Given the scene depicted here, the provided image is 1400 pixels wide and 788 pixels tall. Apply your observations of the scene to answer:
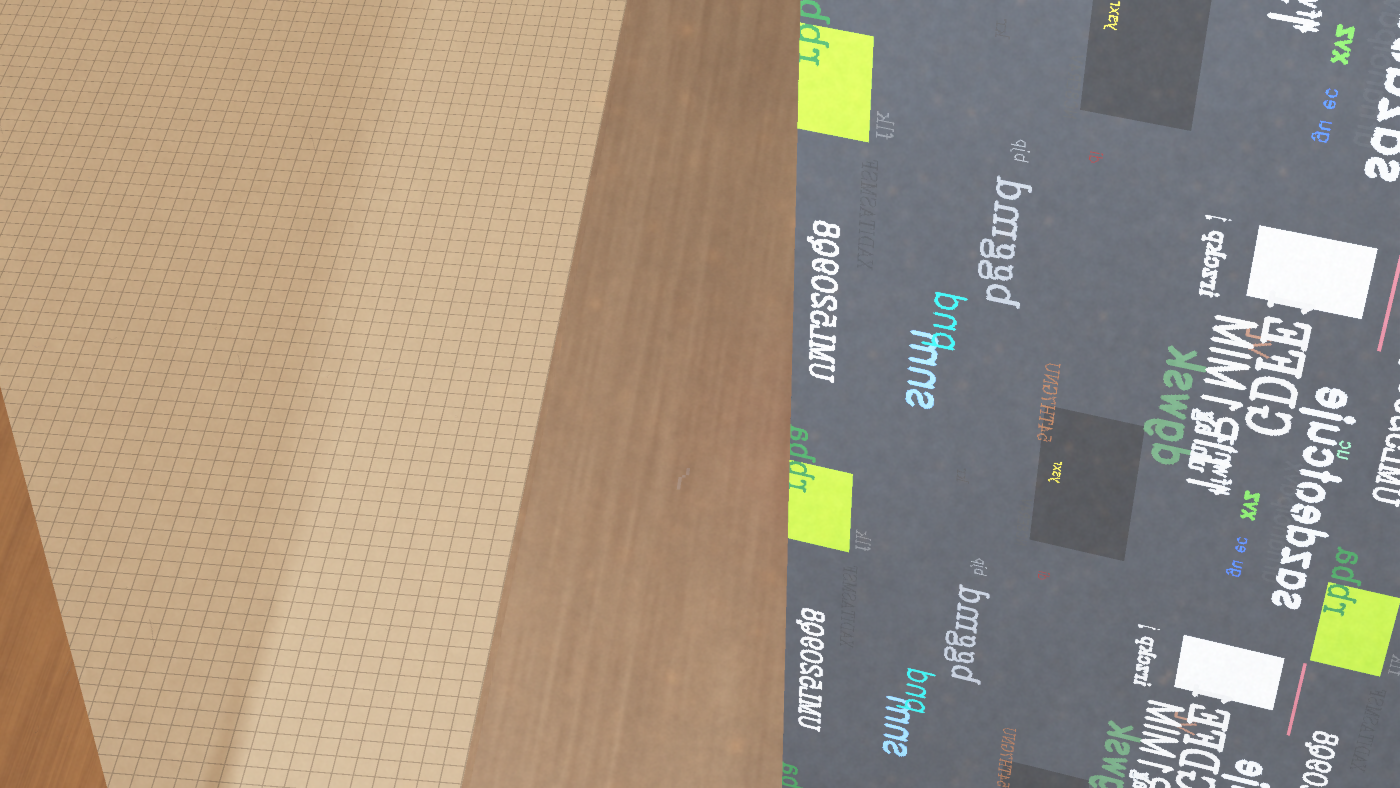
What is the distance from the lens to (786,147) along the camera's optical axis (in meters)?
0.677

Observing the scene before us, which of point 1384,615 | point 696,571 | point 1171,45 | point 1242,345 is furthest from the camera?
point 696,571

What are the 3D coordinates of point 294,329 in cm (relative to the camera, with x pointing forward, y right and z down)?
(166.0, -25.2, -4.0)

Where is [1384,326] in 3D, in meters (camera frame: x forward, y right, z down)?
(0.355, 0.091, -0.009)

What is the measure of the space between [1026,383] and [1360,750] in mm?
85

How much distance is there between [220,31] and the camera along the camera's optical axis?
1879 mm

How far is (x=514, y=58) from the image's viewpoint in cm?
185.5

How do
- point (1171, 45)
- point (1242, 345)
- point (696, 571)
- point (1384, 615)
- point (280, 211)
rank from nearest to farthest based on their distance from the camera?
point (1171, 45) < point (1242, 345) < point (1384, 615) < point (696, 571) < point (280, 211)

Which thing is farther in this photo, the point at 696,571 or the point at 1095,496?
the point at 696,571

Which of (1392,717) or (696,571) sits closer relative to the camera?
(1392,717)

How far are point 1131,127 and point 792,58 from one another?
0.362 meters

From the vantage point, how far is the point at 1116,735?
1.409 ft

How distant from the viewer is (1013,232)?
36.5cm

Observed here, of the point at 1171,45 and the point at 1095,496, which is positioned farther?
the point at 1095,496

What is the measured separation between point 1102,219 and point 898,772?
0.131m

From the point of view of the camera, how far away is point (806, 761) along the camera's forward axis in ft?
1.509

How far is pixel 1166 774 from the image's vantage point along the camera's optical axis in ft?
1.418

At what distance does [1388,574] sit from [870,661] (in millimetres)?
89

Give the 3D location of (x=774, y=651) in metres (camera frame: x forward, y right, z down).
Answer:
(0.559, 0.016, 0.054)

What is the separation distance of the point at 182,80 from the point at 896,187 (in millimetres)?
1534

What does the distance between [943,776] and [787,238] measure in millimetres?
227

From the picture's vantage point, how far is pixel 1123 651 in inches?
16.35

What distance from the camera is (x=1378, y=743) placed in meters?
0.411
